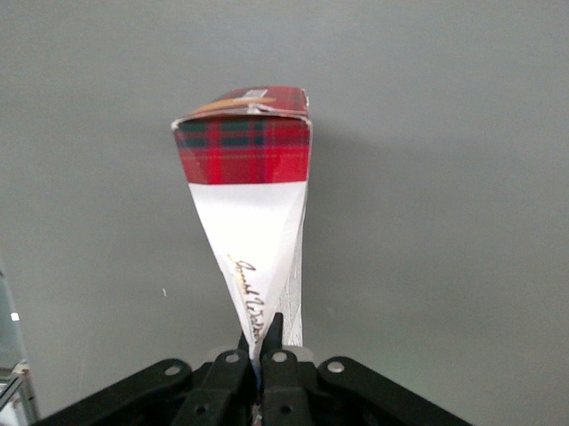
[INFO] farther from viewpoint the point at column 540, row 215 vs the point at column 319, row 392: The point at column 540, row 215
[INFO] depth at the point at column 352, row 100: 31.7 cm
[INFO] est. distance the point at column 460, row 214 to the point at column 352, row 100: 17.0 cm
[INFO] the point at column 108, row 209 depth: 36.4 cm
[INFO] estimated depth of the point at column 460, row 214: 36.6 cm
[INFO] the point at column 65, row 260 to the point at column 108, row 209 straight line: 9.1 cm
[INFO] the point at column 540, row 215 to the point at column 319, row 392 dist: 37.2 cm
